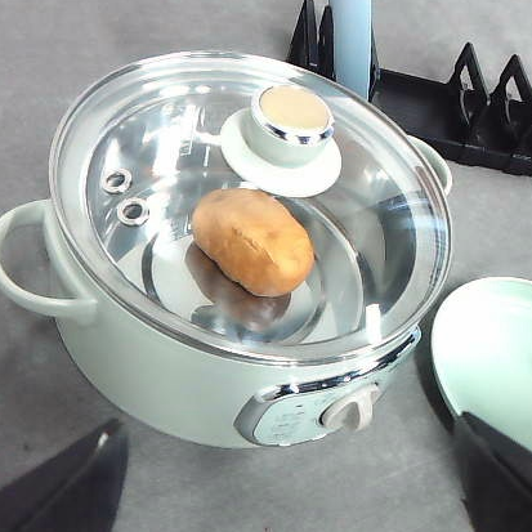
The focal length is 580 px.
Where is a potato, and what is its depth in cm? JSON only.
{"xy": [245, 229], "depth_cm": 38.3}
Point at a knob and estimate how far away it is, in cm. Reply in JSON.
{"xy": [351, 412], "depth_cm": 33.8}
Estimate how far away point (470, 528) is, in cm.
41.7
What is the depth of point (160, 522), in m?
0.362
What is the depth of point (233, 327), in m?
0.417
